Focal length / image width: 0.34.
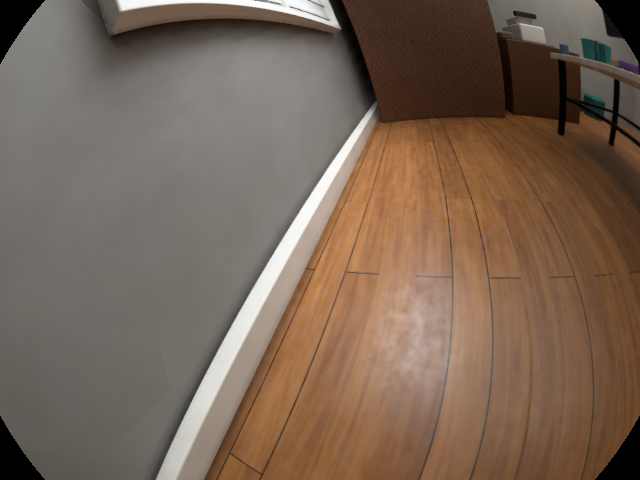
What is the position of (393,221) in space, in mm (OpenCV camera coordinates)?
(320, -81, 920)

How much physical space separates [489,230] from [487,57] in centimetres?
186.1

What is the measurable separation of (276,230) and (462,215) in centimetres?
78.9

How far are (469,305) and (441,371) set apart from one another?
220 millimetres

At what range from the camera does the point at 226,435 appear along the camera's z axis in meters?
0.455

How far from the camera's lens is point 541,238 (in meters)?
0.550

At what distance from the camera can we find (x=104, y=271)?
12.43 inches

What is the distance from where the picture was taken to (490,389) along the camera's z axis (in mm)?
345

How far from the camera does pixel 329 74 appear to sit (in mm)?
1310

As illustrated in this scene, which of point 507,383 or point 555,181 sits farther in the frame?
point 555,181

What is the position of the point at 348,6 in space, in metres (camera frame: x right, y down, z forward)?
(0.262, -2.148, 1.187)

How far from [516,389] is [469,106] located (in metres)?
2.274

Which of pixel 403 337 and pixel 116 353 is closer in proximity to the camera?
pixel 116 353

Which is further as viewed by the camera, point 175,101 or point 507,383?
point 175,101

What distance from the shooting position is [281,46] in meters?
0.812

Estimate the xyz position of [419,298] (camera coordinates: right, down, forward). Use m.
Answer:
(0.313, 0.184, 0.627)

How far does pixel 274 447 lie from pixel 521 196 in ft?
4.547

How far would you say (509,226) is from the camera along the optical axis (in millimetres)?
658

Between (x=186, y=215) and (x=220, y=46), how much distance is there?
2.073ft

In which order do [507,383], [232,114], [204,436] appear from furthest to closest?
[232,114] > [204,436] > [507,383]

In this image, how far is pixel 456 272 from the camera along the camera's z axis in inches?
25.02

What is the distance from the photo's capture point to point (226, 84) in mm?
584

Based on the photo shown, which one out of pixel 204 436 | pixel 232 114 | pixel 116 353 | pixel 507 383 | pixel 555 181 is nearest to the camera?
pixel 116 353
